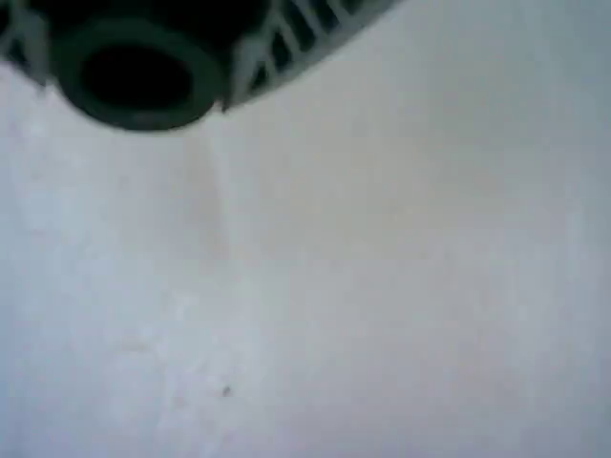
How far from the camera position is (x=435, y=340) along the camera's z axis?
0.201m

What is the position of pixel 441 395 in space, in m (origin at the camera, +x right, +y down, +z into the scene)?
(0.058, 0.076, 0.198)

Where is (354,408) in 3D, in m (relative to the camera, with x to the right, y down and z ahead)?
(0.018, 0.085, 0.205)

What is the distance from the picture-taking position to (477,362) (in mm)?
196

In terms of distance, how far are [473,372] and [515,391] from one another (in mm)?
19

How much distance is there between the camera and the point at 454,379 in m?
0.198

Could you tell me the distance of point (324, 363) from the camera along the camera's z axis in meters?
0.210

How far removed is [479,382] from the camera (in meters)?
0.196

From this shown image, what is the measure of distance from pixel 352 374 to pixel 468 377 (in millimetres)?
53

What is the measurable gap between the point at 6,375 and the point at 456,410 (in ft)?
0.801

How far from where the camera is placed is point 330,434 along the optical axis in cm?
20.7

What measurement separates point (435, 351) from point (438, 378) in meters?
0.012

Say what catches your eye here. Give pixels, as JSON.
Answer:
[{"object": "sleeve", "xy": [138, 76]}]

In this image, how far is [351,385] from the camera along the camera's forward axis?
8.12 inches

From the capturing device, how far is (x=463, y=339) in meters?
0.198
